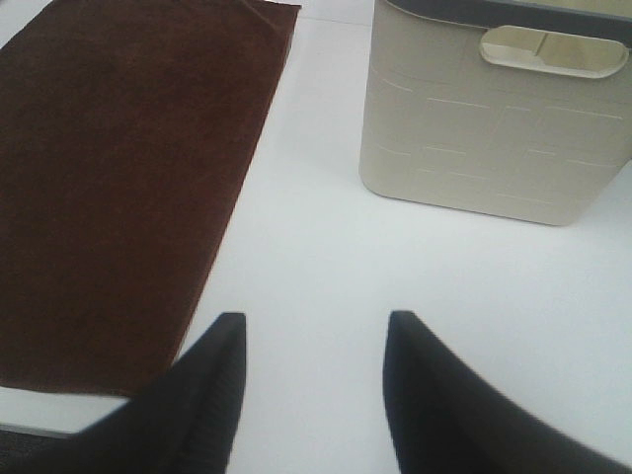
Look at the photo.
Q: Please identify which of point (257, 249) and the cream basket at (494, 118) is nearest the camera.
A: The cream basket at (494, 118).
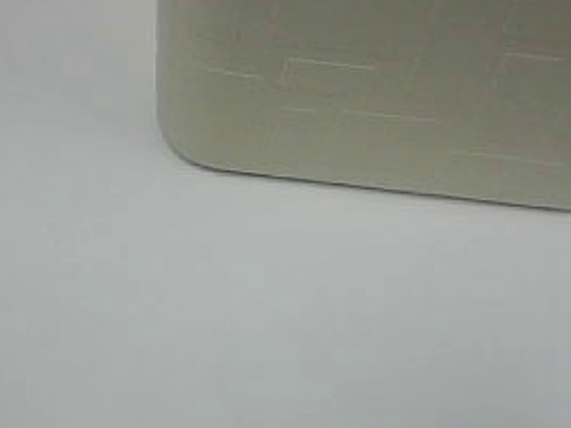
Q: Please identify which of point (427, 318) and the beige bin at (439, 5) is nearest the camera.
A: The beige bin at (439, 5).
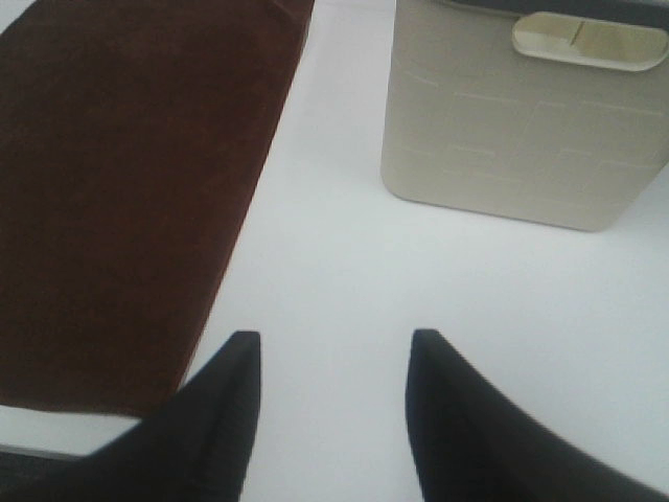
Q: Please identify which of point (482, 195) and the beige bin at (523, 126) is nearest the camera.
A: The beige bin at (523, 126).
